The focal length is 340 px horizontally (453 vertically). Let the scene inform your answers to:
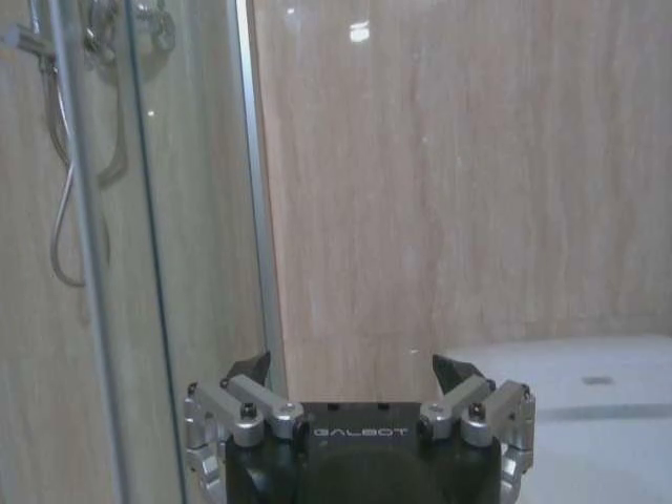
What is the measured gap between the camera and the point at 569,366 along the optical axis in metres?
0.583

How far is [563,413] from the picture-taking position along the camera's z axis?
0.503 metres

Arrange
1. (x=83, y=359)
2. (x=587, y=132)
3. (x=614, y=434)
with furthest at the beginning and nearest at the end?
1. (x=83, y=359)
2. (x=587, y=132)
3. (x=614, y=434)

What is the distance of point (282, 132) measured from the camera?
32.34 inches

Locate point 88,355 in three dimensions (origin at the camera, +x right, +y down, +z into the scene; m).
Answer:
(-0.679, 0.203, 0.910)

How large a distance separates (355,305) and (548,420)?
44.1 cm

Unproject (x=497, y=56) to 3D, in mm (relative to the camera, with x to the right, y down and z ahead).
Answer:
(338, -323, 738)

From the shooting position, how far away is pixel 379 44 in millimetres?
772

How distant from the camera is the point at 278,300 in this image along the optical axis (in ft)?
2.803

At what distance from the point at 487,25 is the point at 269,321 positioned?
0.705m

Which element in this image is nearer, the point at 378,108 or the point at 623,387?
the point at 623,387

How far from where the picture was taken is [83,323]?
90.8 cm

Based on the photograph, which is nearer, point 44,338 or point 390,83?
point 390,83

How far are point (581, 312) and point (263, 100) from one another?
2.709 feet

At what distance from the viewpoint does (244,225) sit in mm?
789

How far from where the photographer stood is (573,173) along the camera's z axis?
742 millimetres

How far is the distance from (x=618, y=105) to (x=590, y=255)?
9.58 inches
